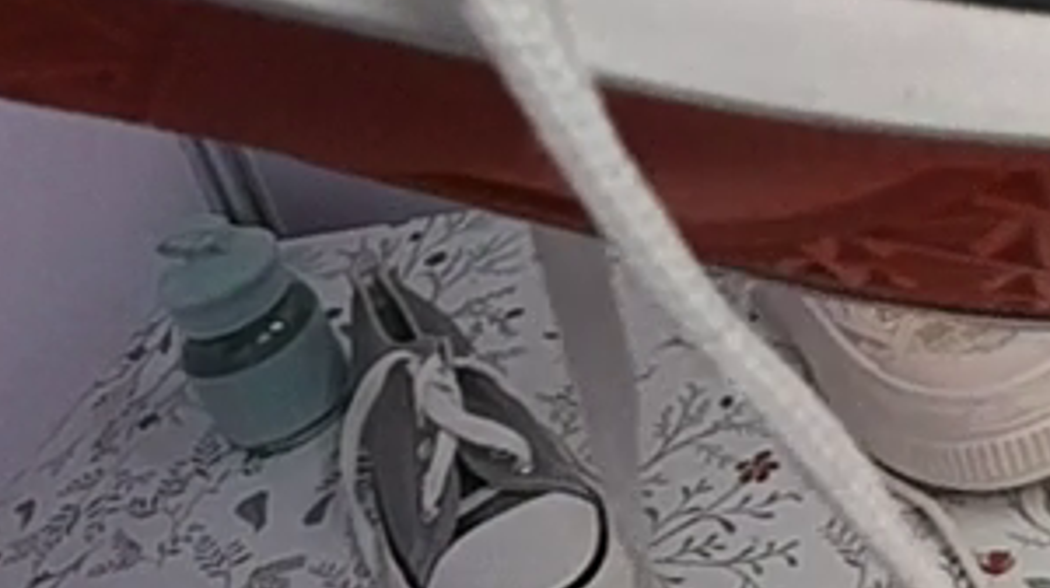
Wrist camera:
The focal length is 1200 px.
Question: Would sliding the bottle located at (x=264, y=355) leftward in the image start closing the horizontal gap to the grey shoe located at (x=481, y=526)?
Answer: no

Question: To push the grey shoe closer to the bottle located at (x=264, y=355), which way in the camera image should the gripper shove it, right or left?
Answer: left

